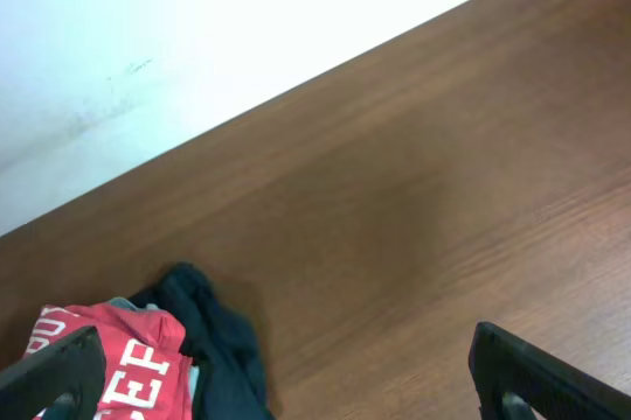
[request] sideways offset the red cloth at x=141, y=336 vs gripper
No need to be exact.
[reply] 172 mm to the left
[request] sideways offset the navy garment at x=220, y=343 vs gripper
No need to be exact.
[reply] 86 mm to the left
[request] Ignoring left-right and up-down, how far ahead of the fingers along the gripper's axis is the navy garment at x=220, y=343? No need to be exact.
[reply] roughly 275 mm
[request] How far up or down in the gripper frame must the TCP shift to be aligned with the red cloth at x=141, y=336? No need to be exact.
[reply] 253 mm down
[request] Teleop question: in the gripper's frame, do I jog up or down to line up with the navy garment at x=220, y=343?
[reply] down
